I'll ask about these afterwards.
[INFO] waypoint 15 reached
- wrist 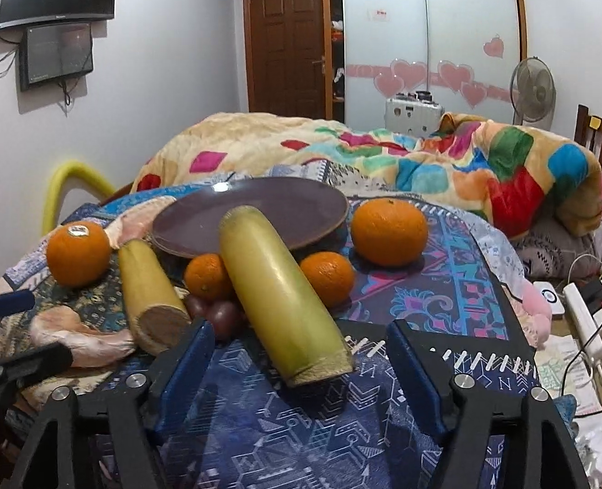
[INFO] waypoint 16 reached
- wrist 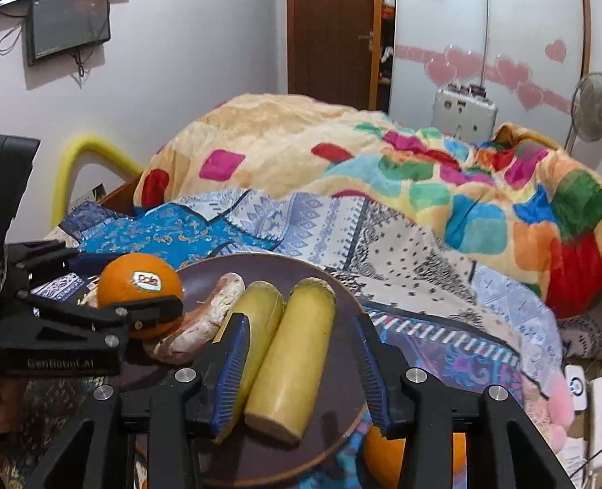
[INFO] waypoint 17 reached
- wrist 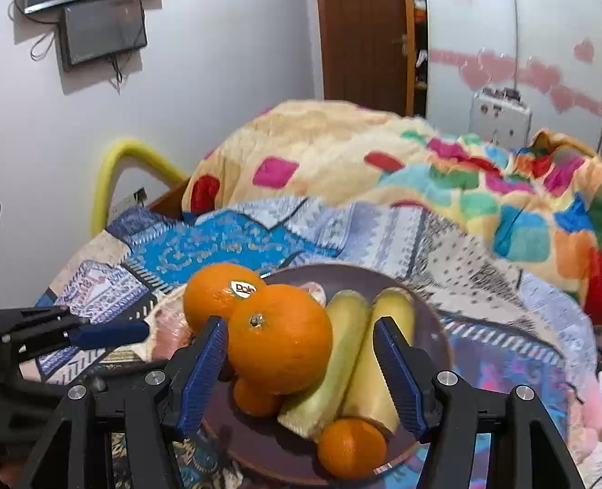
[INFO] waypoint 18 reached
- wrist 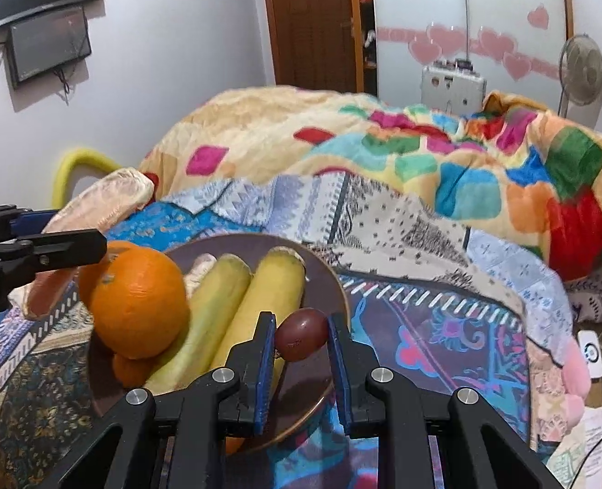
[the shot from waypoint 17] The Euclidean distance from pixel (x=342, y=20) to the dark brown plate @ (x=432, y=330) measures 2.80 m.
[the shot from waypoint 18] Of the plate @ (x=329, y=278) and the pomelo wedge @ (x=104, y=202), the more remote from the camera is the plate.
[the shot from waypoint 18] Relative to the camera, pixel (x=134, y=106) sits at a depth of 1.20 m.
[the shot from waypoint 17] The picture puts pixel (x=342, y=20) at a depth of 1.99 m.
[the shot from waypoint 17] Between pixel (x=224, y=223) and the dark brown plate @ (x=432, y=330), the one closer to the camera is the dark brown plate @ (x=432, y=330).
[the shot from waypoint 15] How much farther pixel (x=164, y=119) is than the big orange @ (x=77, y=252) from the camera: 1.46 m.
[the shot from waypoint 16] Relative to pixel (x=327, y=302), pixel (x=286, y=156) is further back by 0.35 m.
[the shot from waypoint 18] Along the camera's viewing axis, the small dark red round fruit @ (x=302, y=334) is 0.11 m out.
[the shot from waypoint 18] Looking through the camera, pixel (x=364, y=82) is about 1.72 m away.
